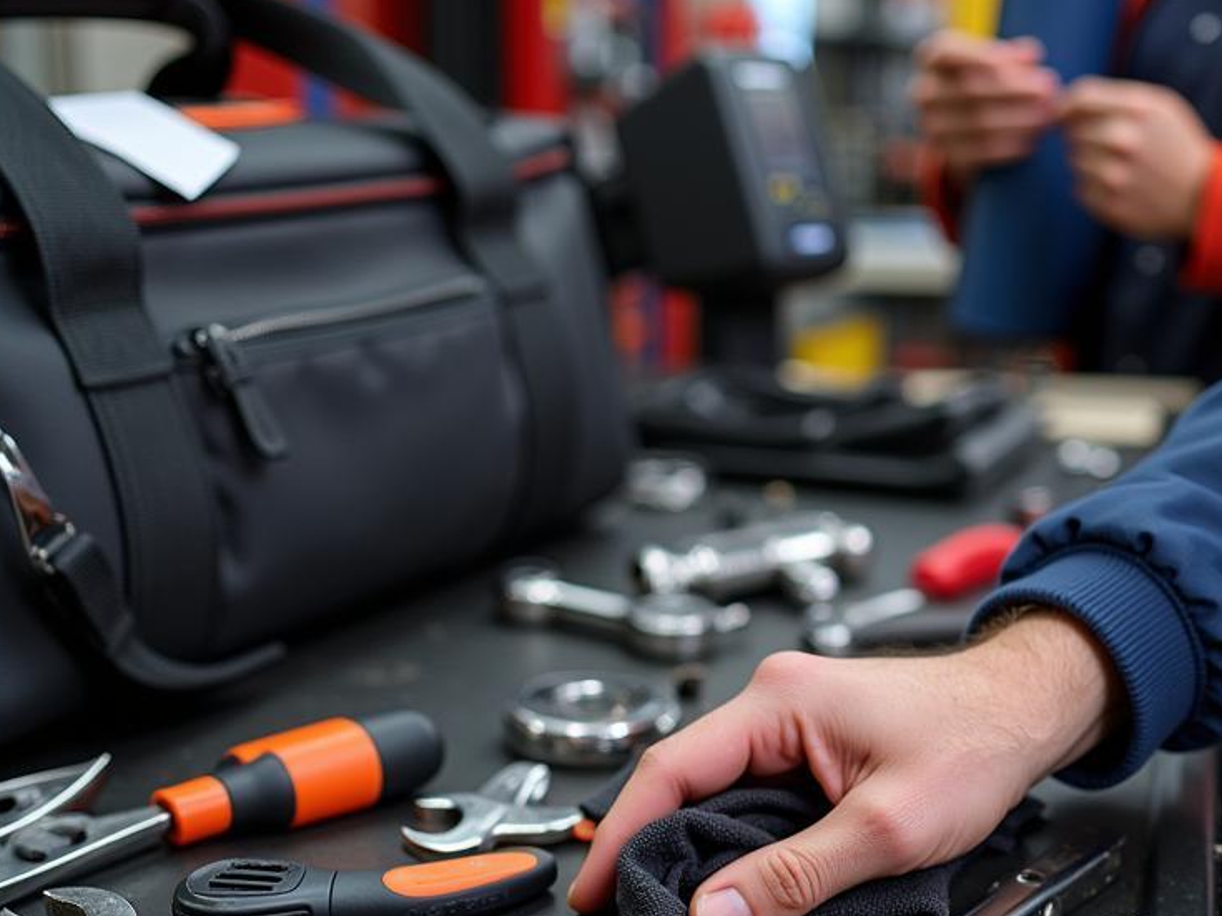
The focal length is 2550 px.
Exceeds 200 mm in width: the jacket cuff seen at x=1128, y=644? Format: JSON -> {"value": false}
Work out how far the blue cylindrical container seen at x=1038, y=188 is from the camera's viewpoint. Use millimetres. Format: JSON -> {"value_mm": 1697}
